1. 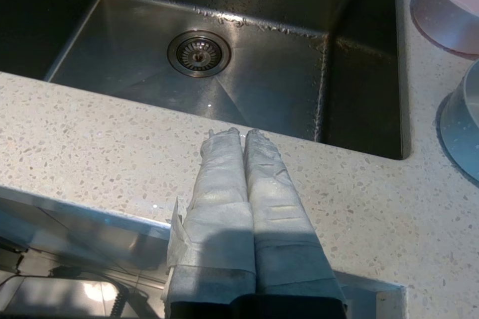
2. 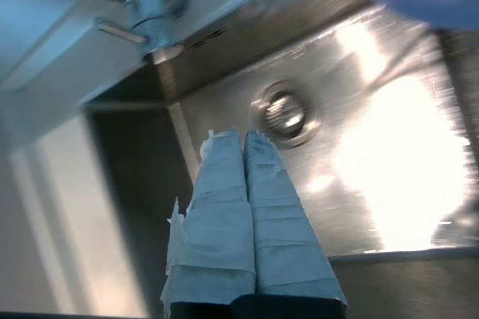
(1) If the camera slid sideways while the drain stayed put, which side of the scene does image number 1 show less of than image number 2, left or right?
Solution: left
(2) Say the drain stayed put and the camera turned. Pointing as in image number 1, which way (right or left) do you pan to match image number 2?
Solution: left
